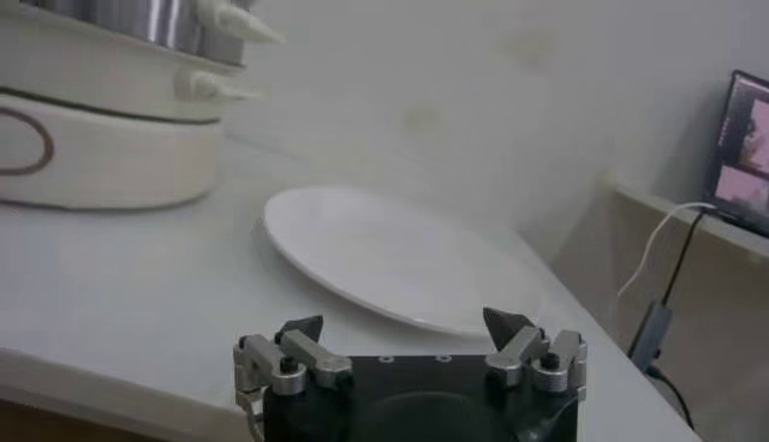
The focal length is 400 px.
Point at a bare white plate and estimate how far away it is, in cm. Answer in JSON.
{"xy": [388, 254], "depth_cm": 46.6}
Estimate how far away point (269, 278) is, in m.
0.342
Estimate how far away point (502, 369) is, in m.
0.150
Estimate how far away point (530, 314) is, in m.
0.378
